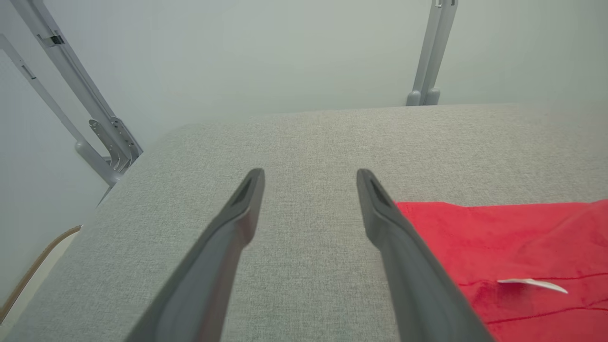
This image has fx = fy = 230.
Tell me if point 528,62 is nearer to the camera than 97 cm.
Yes.

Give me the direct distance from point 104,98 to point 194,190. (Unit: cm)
Approximately 61.1 cm.

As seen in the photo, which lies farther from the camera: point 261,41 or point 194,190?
Farther: point 261,41

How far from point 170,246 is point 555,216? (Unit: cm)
Just about 36.0 cm.

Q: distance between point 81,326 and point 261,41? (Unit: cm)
Around 57.4 cm, point to point.

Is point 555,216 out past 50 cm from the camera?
No.

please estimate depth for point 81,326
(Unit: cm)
Maybe 18.1 cm.

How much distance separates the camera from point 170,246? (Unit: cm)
Somewhere near 22.5 cm.

